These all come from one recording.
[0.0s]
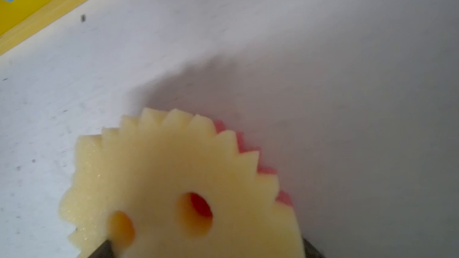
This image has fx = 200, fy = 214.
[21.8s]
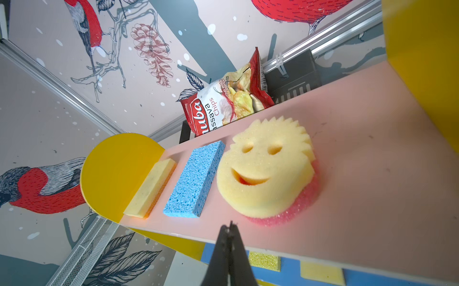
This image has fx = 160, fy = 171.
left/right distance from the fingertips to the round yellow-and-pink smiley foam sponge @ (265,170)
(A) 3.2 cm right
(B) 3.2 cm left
(A) 3.2 cm right
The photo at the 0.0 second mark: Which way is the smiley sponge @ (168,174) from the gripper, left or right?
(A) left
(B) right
(A) left
